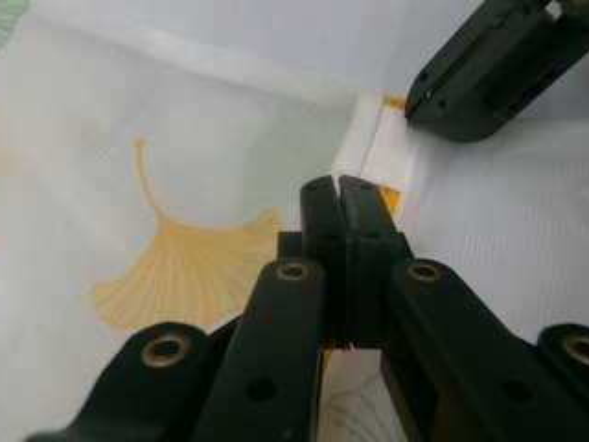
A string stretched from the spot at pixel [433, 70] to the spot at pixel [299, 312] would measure 3.2 in.
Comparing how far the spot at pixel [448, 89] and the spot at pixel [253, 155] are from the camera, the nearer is the spot at pixel [448, 89].
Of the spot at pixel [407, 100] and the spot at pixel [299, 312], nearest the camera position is the spot at pixel [299, 312].
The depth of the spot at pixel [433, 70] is 4.3 in.
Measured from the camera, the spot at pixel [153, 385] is 2.1 in away.
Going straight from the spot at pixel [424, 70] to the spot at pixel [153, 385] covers 4.0 in.
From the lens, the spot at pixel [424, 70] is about 4.4 in away.
